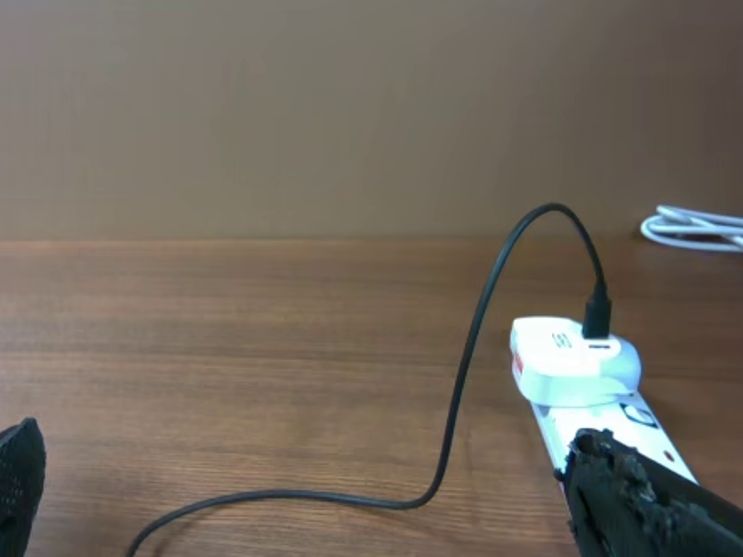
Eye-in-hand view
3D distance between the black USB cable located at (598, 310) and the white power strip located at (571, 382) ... 47mm
